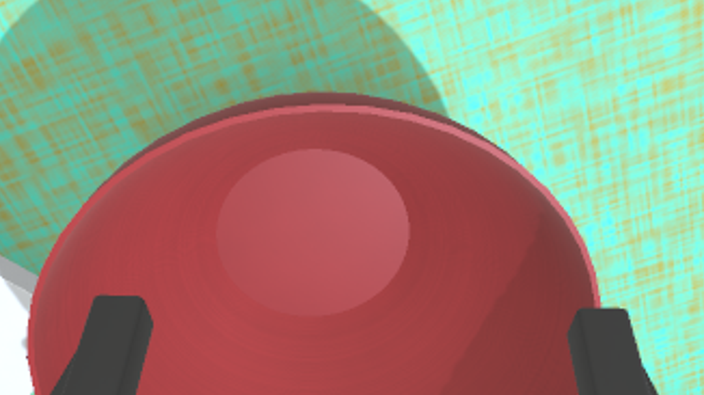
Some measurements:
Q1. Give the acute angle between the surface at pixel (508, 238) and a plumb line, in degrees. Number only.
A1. 29

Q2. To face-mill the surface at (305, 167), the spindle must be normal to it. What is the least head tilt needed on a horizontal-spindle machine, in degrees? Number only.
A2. 90

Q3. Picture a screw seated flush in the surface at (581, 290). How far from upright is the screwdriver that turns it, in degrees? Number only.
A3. 82

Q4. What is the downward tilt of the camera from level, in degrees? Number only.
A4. 63

